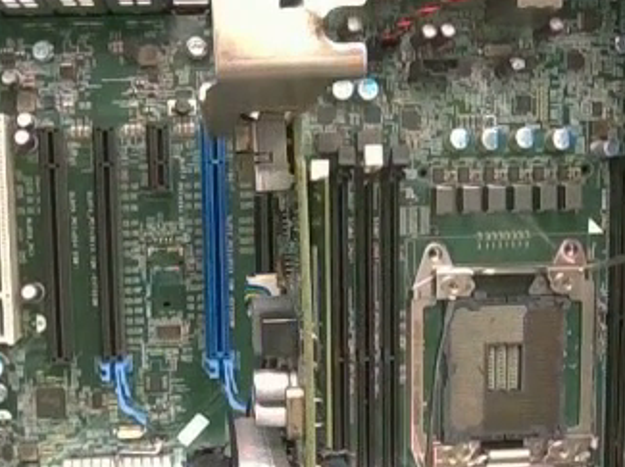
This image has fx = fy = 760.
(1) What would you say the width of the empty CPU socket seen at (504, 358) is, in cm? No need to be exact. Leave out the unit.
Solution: 5
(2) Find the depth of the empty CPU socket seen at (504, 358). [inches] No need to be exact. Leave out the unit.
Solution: 12
